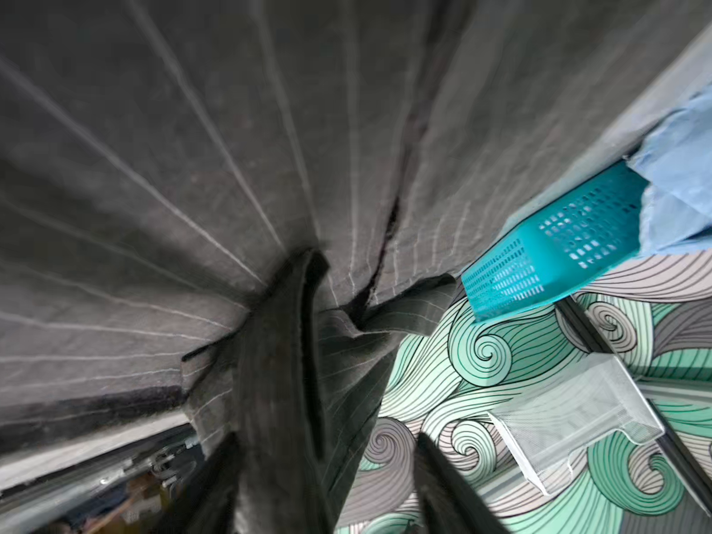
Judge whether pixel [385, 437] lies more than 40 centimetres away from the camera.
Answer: Yes
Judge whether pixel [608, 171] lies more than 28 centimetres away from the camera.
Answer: Yes
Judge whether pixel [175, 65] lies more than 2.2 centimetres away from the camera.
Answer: Yes
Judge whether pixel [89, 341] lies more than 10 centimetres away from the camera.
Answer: No
